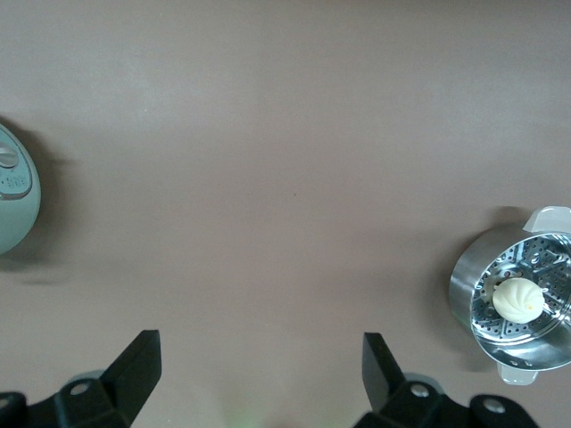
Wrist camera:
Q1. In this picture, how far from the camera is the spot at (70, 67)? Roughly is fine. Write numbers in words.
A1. Twenty-one inches.

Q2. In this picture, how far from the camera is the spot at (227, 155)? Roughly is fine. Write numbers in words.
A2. Twenty-two inches.

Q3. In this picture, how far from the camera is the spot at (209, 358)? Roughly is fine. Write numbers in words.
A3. Twenty-five inches.

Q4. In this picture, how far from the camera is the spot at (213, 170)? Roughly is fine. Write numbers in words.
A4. Twenty-three inches.

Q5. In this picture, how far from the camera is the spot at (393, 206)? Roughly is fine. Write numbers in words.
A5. Twenty-three inches.

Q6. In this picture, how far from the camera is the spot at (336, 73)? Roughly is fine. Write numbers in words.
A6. Twenty-one inches.

